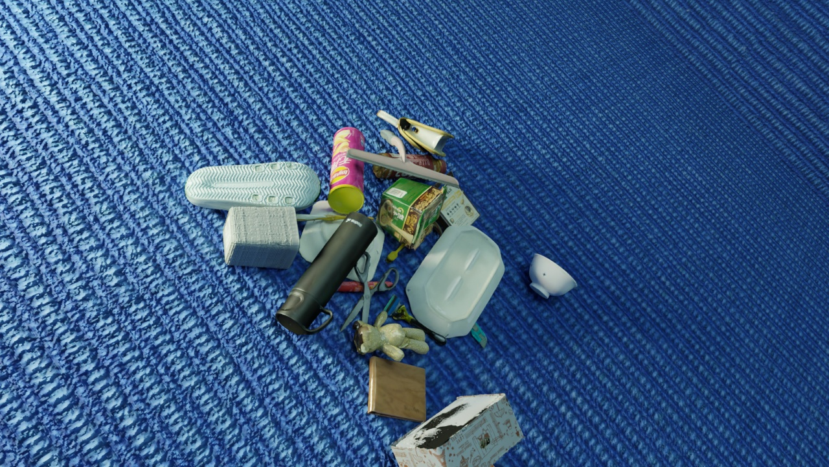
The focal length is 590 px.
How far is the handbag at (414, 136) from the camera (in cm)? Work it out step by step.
Edges: (378, 111), (452, 138)
True size across the view: about 18.4 cm
Size in pixels = sqrt((452 - 378)^2 + (138 - 111)^2) = 79 px
Distance = focal length * true size / size in pixels = 590 * 18.4 / 79 = 137.4 cm
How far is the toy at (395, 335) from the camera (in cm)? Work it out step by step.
Edges: (354, 328), (427, 343)
True size across the view: about 13.5 cm
Size in pixels = sqrt((427 - 354)^2 + (343 - 328)^2) = 75 px
Distance = focal length * true size / size in pixels = 590 * 13.5 / 75 = 106.2 cm
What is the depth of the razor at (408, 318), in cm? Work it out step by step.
Edges: (392, 303), (441, 345)
True size across the view: about 12.5 cm
Size in pixels = sqrt((441 - 392)^2 + (345 - 303)^2) = 65 px
Distance = focal length * true size / size in pixels = 590 * 12.5 / 65 = 113.5 cm
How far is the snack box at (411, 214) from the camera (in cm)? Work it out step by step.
Edges: (426, 184), (406, 246)
True size across the view: about 13.5 cm
Size in pixels = sqrt((426 - 406)^2 + (246 - 184)^2) = 65 px
Distance = focal length * true size / size in pixels = 590 * 13.5 / 65 = 122.5 cm
